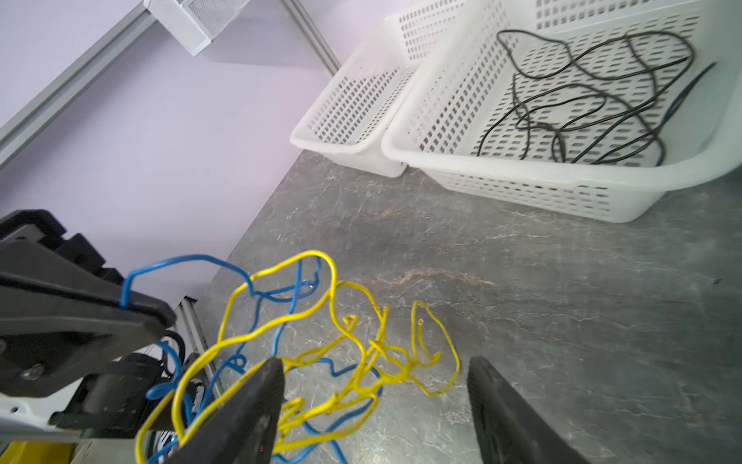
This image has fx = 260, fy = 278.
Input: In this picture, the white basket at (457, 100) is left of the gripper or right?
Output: right
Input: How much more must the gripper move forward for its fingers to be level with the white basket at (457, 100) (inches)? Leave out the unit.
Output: 12.7
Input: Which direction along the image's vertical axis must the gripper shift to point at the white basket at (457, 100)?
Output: up
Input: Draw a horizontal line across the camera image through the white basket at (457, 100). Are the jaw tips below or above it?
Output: below
